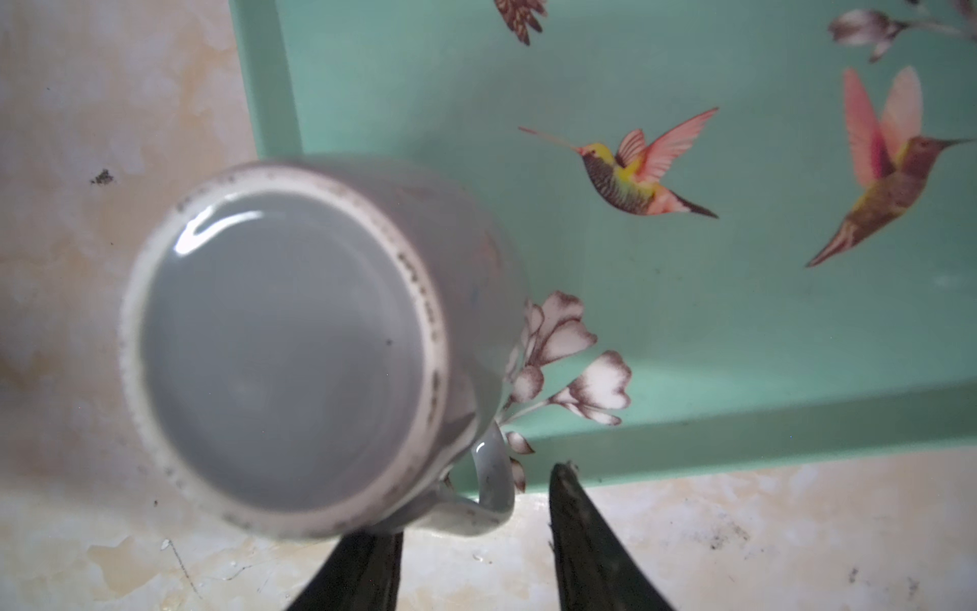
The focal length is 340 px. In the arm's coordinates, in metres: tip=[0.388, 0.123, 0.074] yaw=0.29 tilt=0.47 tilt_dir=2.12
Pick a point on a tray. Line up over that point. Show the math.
Tray: at (785, 361)
Spot straight below the gripper: (488, 408)
Error right in the image: about 0.120 m
Error up in the image: about 0.023 m
Image right, in the arm's axes = (cos(yaw), sin(yaw)) = (cos(0.29), sin(0.29)) = (0.958, 0.286)
Image up, in the arm's axes = (-sin(yaw), cos(yaw)) = (-0.286, 0.958)
Move = error right * image right + error up * image up = 0.120 * (0.958, 0.286) + 0.023 * (-0.286, 0.958) = (0.108, 0.056) m
Target = tip + move = (0.388, 0.123) + (0.108, 0.056) = (0.496, 0.179) m
Length of the move = sqrt(0.108^2 + 0.056^2) = 0.122 m
Lined up to begin with (within 0.02 m)? 0.122 >= 0.02, so no
